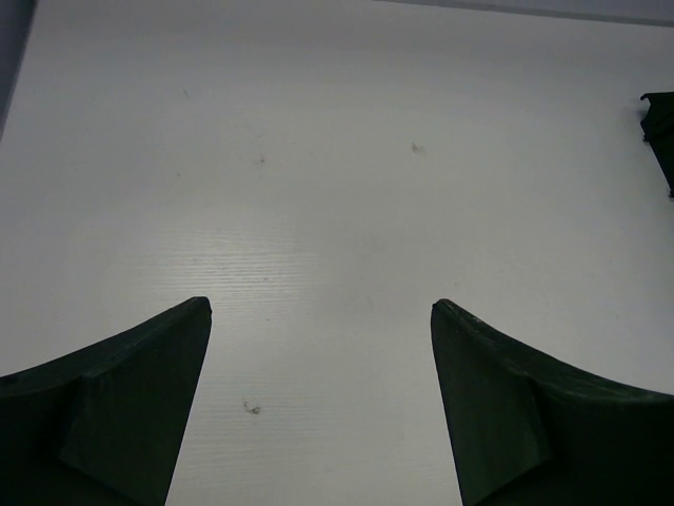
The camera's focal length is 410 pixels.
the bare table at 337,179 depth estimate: 484 mm.
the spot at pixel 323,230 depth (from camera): 459 mm.
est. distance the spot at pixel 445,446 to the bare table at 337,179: 306 mm.
